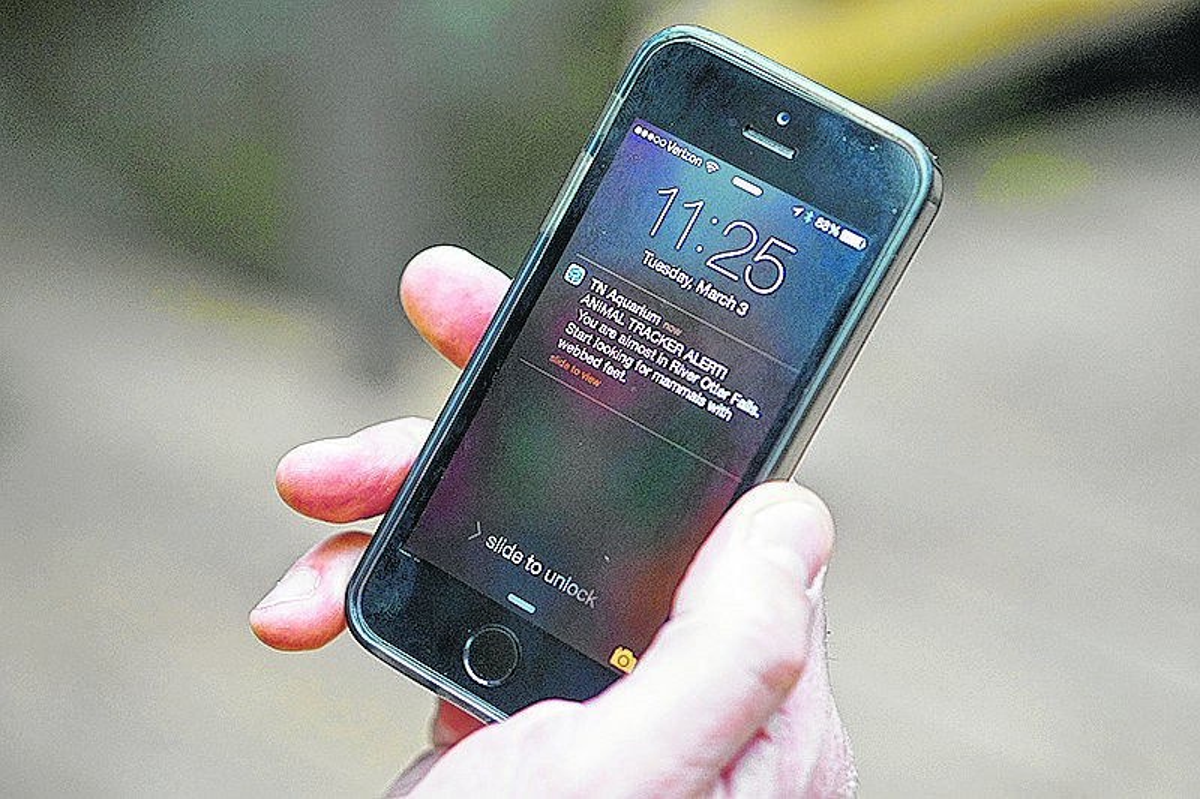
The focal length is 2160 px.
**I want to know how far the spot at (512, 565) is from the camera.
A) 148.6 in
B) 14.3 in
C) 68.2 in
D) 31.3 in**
B

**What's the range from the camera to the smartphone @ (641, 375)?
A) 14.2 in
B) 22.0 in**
A

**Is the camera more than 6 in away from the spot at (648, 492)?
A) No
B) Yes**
B

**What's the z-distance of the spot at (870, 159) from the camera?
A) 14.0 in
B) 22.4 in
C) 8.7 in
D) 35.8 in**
A

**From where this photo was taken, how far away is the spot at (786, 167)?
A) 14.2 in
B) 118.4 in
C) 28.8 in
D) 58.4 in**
A

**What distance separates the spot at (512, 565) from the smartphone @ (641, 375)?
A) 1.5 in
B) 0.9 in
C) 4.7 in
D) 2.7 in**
A

